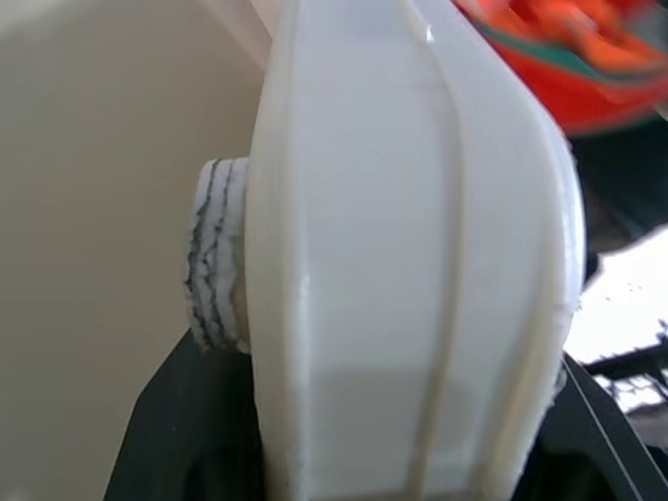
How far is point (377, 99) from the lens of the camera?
0.063 metres

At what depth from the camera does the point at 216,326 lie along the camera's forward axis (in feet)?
0.216

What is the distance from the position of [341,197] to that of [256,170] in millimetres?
10

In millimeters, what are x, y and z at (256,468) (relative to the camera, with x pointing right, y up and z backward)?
(-9, -24, -63)

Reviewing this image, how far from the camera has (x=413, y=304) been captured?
0.184ft

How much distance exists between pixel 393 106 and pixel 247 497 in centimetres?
4.7

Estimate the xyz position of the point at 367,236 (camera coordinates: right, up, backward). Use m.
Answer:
(0.003, 0.001, -0.057)

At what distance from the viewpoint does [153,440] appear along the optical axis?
0.204 feet

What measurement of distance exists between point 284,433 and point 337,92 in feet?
0.123

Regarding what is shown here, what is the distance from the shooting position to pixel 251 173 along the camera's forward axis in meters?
0.062

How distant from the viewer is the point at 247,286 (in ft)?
0.199

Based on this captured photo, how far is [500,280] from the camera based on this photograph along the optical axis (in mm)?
57

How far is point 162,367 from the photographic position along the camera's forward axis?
2.77 inches

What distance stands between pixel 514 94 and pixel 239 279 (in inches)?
1.45

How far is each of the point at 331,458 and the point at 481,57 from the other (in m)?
0.048

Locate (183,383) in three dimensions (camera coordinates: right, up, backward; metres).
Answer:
(-0.018, -0.016, -0.068)

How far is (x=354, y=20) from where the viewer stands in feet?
0.242
